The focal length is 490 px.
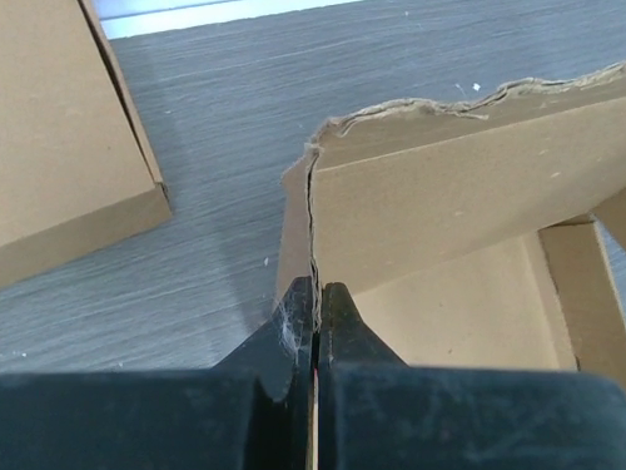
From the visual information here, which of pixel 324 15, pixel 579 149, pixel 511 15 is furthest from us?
pixel 511 15

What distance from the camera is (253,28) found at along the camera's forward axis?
1.397ft

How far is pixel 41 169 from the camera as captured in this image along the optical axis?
12.30 inches

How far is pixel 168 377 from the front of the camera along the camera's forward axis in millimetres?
35

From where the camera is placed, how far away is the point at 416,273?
0.394m

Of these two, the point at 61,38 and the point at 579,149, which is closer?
the point at 579,149

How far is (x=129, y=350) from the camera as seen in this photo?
0.362 metres

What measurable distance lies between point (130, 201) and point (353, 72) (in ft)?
0.753

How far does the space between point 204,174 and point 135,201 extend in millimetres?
79

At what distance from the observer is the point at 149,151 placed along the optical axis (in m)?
0.330

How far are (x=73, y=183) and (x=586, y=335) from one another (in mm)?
401

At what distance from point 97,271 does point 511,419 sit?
37.7 cm

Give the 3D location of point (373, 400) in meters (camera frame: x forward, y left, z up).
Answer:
(0.034, -0.004, -0.012)

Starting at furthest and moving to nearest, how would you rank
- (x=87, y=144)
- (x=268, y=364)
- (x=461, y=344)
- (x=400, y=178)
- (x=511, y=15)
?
(x=511, y=15)
(x=461, y=344)
(x=87, y=144)
(x=400, y=178)
(x=268, y=364)

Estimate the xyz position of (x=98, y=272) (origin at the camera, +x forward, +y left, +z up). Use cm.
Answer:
(36.7, 16.0, -2.8)

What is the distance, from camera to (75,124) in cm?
32.1

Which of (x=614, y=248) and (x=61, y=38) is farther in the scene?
(x=614, y=248)

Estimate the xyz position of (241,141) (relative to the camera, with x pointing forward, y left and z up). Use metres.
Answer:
(0.406, 0.059, 0.078)

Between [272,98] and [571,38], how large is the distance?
32.4 cm

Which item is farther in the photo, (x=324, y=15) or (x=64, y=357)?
(x=324, y=15)

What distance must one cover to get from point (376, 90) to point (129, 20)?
0.217 meters

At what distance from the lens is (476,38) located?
472 mm

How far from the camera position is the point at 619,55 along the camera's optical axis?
1.660 feet
